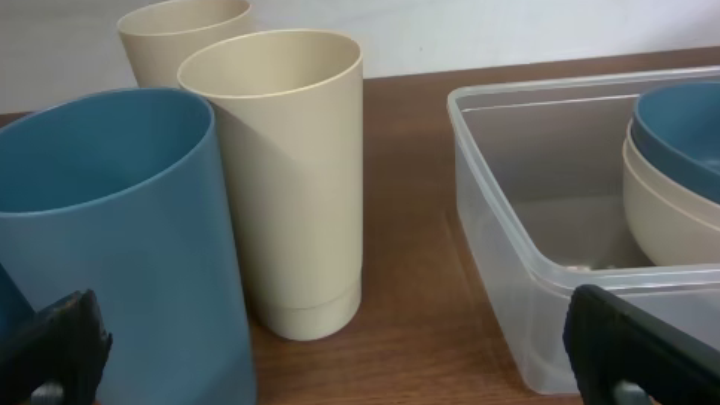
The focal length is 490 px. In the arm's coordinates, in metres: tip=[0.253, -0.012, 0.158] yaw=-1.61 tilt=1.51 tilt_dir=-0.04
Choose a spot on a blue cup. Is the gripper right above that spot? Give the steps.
Blue cup: pixel (69, 164)
Going straight down, the gripper lands: below the picture
Error right in the picture ≈ -0.124 m
Error up in the picture ≈ 0.115 m
Picture right, in the arm's axes = (cos(yaw), sin(yaw)) = (cos(-1.61), sin(-1.61)) = (-0.039, -0.999)
Picture up, in the arm's axes = (-sin(yaw), cos(yaw)) = (0.999, -0.039)
Move = error right * picture right + error up * picture up = -0.124 * (-0.039, -0.999) + 0.115 * (0.999, -0.039) = (0.120, 0.119) m
Target = tip + move = (0.253, -0.012) + (0.120, 0.119) = (0.373, 0.107) m
Distance to move = sqrt(0.120^2 + 0.119^2) = 0.169 m
Lined up (within 0.02 m)? 0.169 >= 0.02, so no
